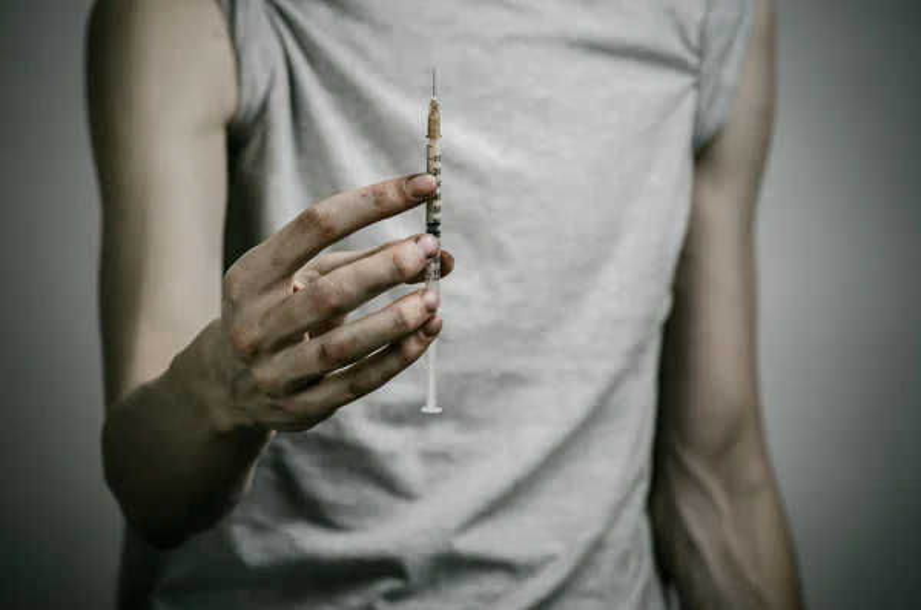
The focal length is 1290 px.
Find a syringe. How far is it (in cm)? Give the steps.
Location: (432, 229)
Edges: (432, 72), (432, 411)
Apparent span = 411 - 72 = 339 px
Actual span ~ 14.2 cm
Distance = focal length * actual span / apparent span = 1290 * 14.2 / 339 = 54.0 cm
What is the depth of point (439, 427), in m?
0.657
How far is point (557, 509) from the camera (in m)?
0.675
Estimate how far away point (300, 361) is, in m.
0.481
